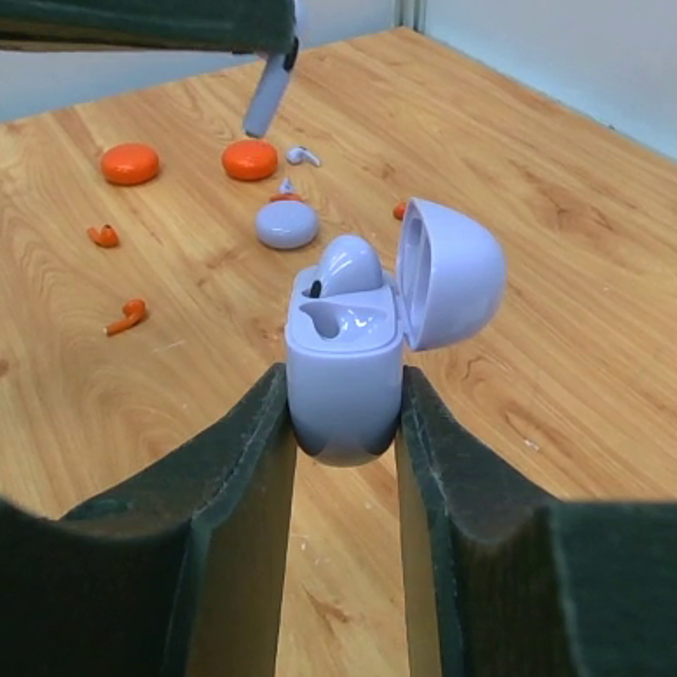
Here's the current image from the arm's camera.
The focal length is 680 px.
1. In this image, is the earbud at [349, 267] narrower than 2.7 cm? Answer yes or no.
yes
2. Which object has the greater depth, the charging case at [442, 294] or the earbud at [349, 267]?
the earbud
